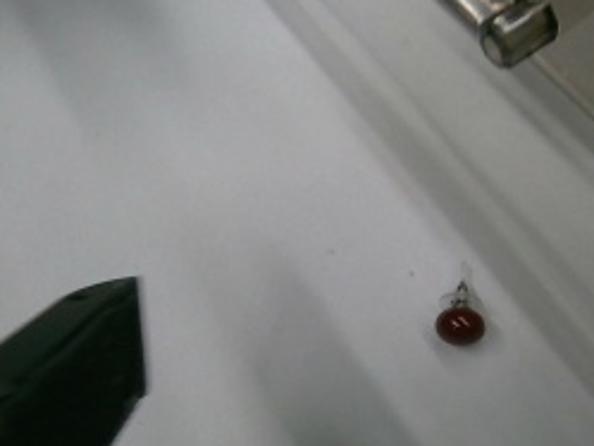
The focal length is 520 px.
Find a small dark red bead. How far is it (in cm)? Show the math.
Position in the image: (459, 323)
Endpoints: (437, 325), (483, 325)
Size in the image = 483 - 437 = 46 px
Physical size ≈ 1.0 cm
Distance = focal length * physical size / size in the image = 520 * 1.0 / 46 = 11.3 cm
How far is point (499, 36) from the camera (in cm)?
9.3
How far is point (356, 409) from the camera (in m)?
0.126
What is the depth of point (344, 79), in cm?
15.8
